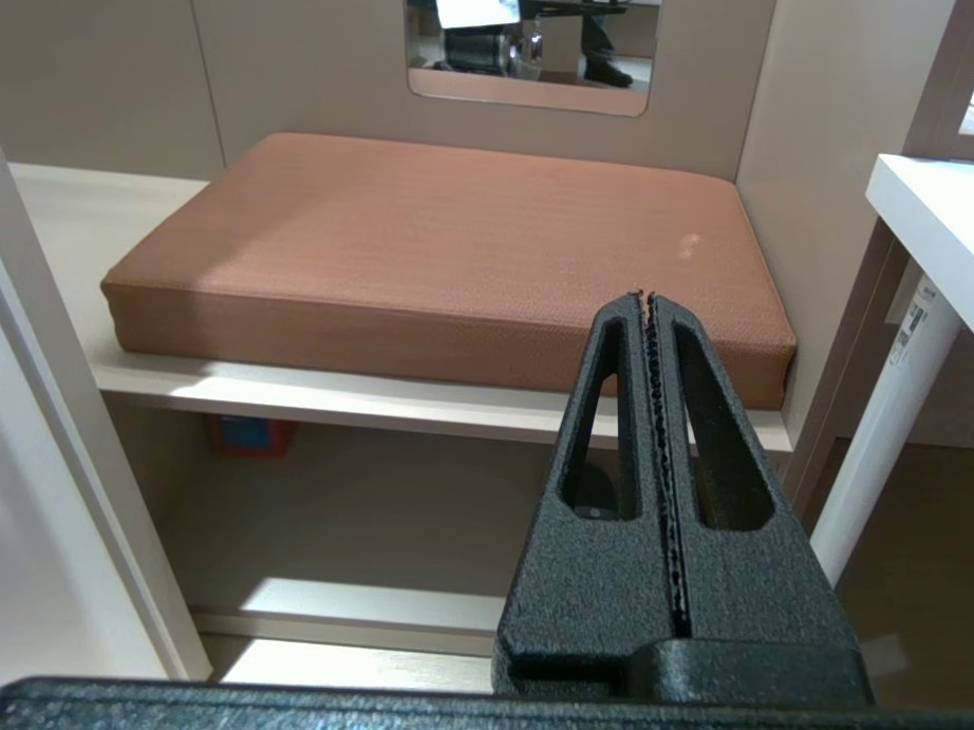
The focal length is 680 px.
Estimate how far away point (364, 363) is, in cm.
68.1
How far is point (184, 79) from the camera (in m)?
0.965
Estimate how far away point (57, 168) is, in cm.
102.7
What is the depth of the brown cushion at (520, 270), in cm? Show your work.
Physical size ~ 66.4 cm
Opposite edges: (147, 236), (777, 294)
Size in the image = sqrt((777 - 147)**2 + (294 - 236)**2) = 633 px
Depth = focal length * physical size / size in the image = 680 * 66.4 / 633 = 71.3 cm
